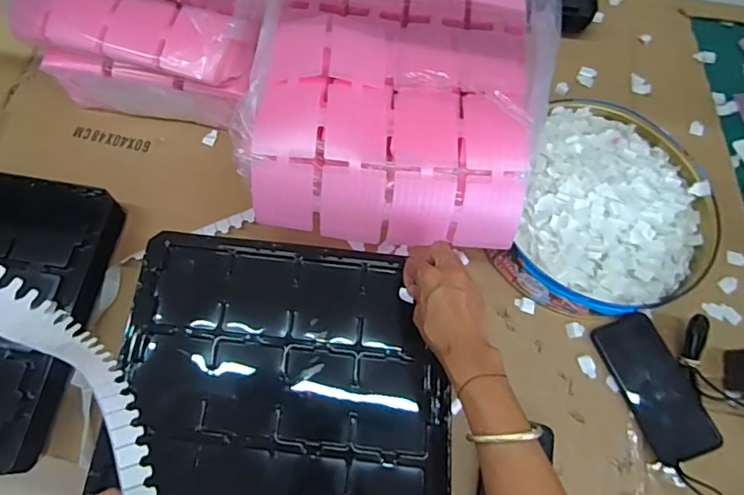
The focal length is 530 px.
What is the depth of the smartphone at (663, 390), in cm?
66.4
